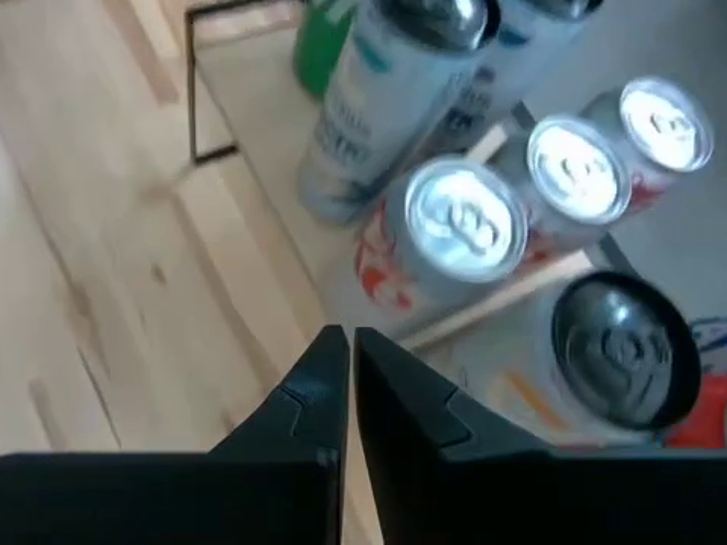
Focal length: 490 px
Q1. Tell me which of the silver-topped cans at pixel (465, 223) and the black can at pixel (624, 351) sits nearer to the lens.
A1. black can

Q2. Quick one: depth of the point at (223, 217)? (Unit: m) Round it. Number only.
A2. 0.45

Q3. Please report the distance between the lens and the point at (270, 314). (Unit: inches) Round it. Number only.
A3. 17

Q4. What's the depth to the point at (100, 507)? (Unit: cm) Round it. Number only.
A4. 3

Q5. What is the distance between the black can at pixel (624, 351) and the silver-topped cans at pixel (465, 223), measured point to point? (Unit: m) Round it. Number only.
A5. 0.07

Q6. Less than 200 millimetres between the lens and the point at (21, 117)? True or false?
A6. false

